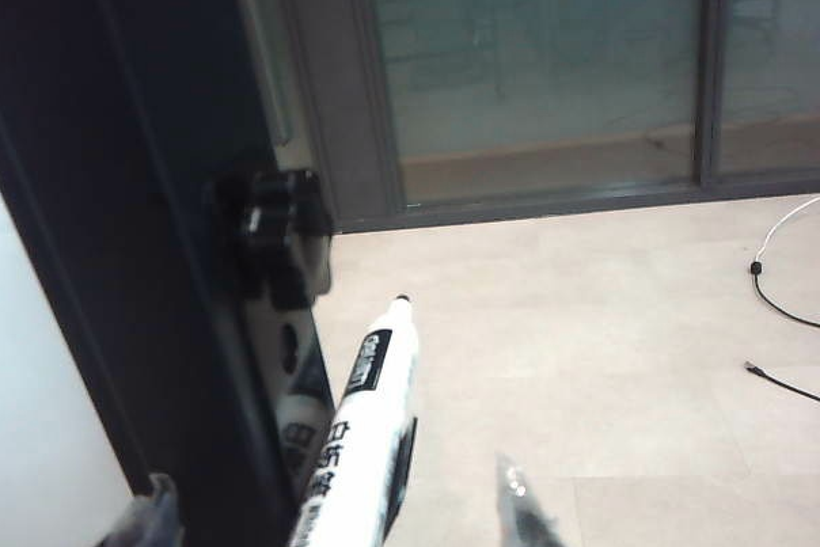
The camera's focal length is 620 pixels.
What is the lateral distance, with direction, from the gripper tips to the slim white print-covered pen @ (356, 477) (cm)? 0.2 centimeters to the right
